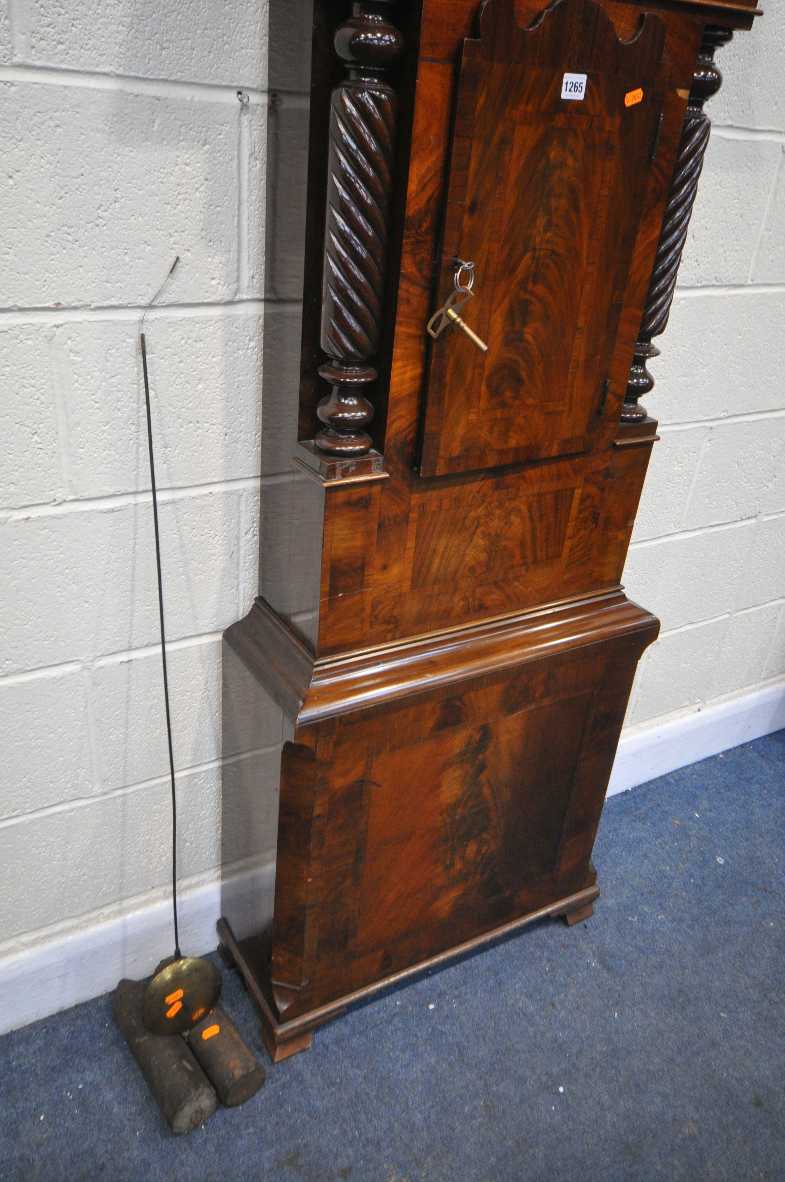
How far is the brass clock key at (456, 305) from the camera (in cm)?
102.5
